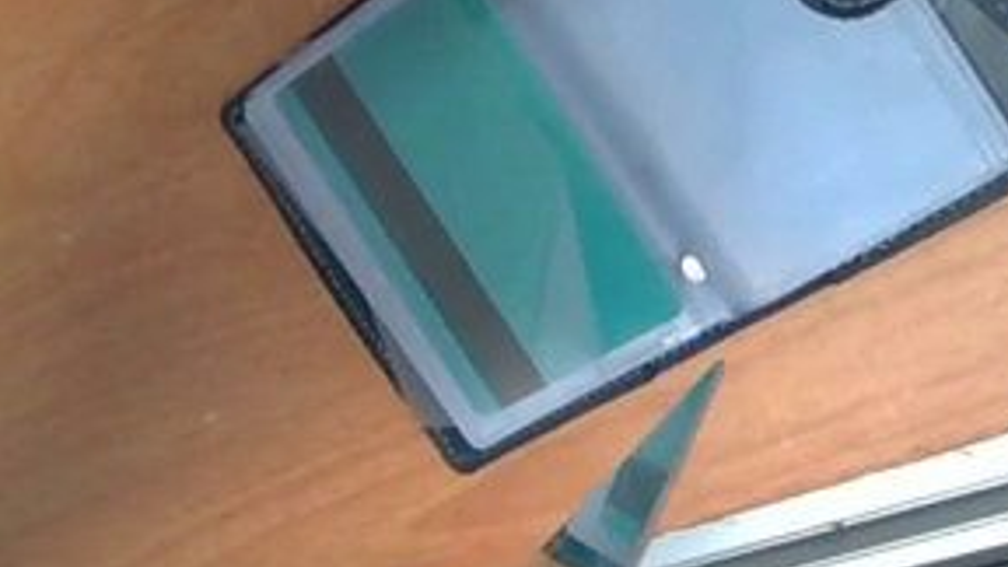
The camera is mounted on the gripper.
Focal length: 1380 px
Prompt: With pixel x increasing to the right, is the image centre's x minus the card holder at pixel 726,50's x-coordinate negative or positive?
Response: negative

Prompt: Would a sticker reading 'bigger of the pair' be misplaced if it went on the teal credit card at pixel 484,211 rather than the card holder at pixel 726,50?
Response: yes

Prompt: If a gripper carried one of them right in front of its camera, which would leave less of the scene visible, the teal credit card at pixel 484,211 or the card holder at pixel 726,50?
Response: the card holder

